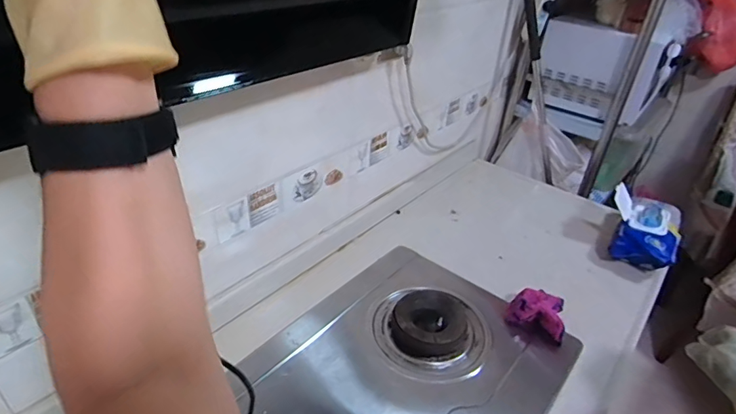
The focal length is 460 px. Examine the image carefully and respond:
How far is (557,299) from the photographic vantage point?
35.91 inches

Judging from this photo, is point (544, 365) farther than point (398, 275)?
No

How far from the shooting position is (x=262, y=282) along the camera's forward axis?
34.69 inches

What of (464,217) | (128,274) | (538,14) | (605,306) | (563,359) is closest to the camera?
(128,274)

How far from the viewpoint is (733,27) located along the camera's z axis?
1922 mm

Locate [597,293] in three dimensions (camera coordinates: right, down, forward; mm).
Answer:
(482, 183, 961)

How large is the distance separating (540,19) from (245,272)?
3.590 ft

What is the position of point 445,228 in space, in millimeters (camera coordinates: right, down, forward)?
(192, 55, 1138)

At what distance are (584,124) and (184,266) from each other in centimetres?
141.7

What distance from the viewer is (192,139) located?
0.681 m

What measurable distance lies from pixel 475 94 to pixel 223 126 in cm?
85.0

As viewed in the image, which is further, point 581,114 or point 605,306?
point 581,114

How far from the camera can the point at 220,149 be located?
2.363ft

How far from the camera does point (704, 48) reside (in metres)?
1.968

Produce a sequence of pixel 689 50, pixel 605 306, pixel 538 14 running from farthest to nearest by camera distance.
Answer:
1. pixel 689 50
2. pixel 538 14
3. pixel 605 306

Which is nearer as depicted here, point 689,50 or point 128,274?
point 128,274

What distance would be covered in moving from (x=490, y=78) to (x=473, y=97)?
0.535 ft

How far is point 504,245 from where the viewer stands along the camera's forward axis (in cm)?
108.5

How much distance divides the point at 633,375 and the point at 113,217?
2118 mm

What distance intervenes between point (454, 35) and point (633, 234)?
75.5 centimetres

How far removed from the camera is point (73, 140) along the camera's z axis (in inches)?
8.26

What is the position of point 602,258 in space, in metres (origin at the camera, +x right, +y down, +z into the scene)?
(0.546, 0.120, 1.063)

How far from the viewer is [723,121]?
6.562 feet
